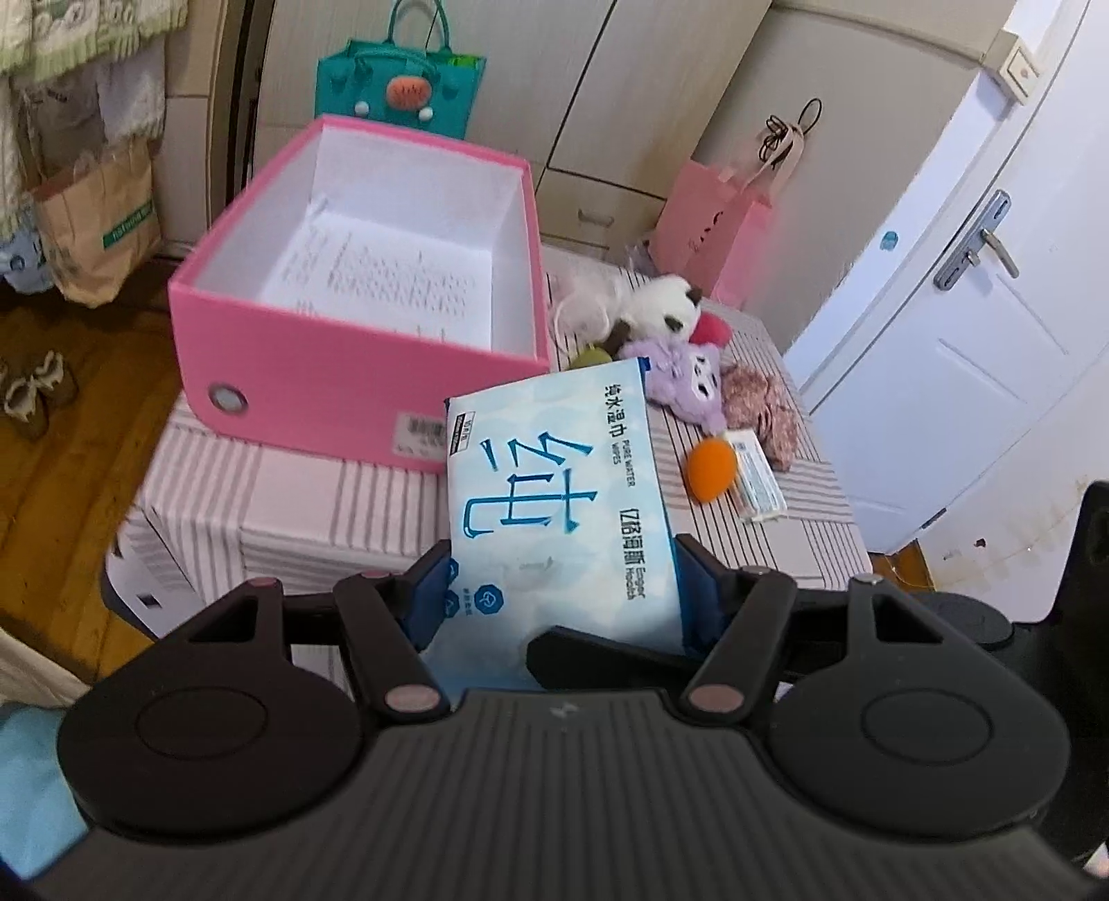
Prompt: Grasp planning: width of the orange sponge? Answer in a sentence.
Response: From the image, the width of the orange sponge is estimated at 0.045 metres.

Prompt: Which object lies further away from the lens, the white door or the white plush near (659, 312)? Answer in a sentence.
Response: Measured from the camera, the farther of the white door and the white plush near (659, 312) is the white door.

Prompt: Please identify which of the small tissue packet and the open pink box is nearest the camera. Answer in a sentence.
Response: Of the small tissue packet and the open pink box, nearest the camera position is the open pink box.

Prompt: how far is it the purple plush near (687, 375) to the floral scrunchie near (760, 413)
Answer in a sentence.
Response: As the crow flies, the purple plush near (687, 375) to the floral scrunchie is 0.077 metres.

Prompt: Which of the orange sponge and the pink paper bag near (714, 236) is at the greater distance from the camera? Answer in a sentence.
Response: Between the pink paper bag near (714, 236) and the orange sponge, the one that lies farther from the camera is the pink paper bag.

